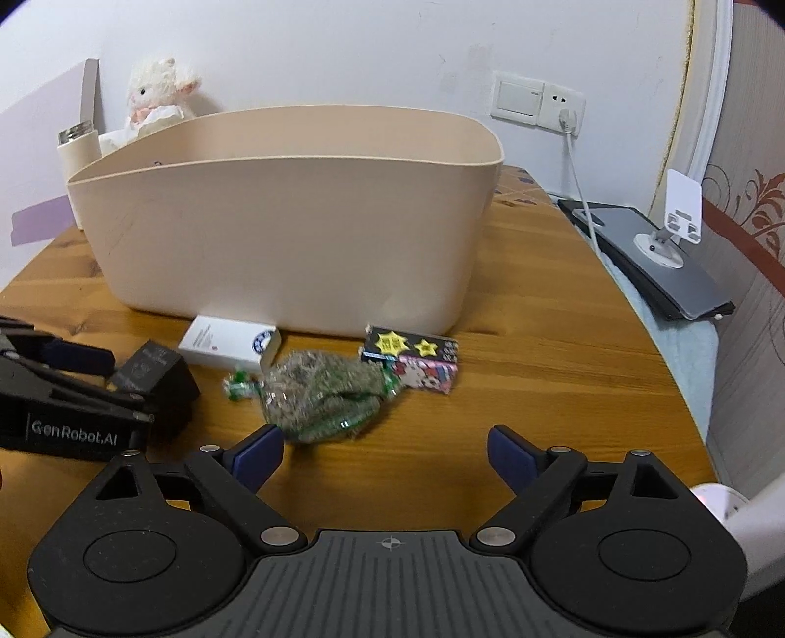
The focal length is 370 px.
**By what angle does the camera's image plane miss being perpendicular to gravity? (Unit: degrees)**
Approximately 50°.

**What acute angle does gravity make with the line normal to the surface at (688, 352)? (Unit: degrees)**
Approximately 46°.

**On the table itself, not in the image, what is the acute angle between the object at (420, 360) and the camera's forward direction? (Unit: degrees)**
Approximately 83°.

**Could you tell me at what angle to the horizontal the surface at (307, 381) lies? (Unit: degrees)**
Approximately 22°.

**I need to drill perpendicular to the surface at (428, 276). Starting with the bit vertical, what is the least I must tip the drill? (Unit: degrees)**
Approximately 86°.

